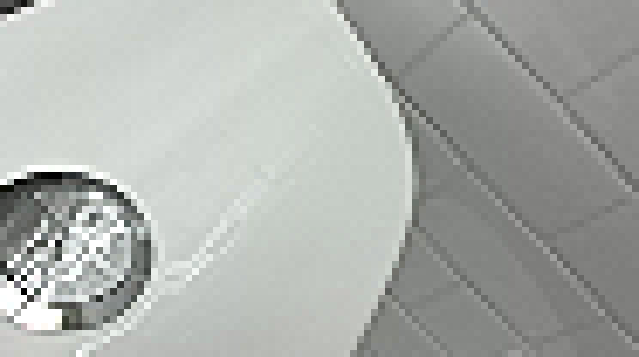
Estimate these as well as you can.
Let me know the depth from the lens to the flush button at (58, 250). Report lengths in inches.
The flush button at (58, 250) sits about 8.4 inches away.
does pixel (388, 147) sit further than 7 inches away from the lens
Yes
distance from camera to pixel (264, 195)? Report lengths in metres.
Estimated at 0.271 metres.
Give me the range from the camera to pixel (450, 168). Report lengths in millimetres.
429 millimetres from the camera.
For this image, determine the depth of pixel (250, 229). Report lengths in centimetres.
26.0 centimetres, roughly.
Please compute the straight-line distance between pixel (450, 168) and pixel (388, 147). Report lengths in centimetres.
Approximately 11.1 centimetres.
